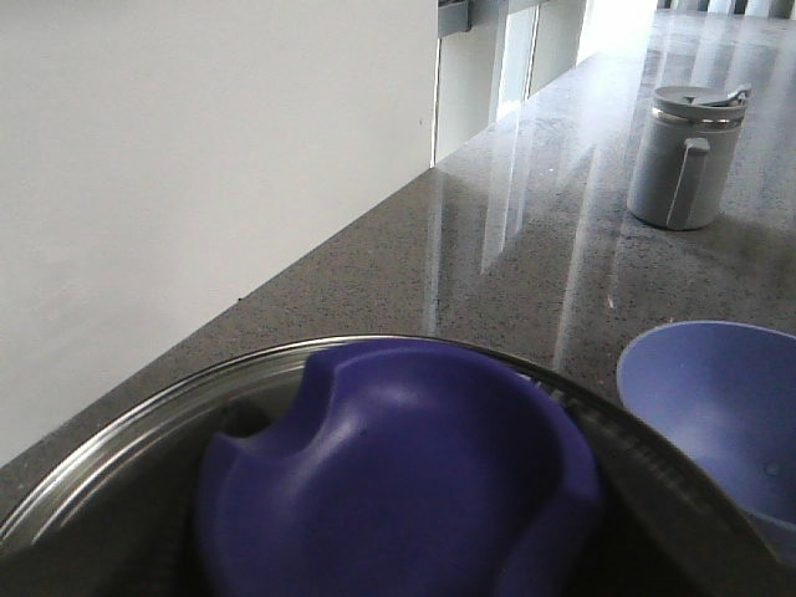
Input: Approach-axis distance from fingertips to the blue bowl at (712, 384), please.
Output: 23.8 centimeters
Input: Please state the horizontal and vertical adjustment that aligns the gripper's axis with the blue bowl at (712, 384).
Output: Right by 20.0 centimeters, down by 12.9 centimeters
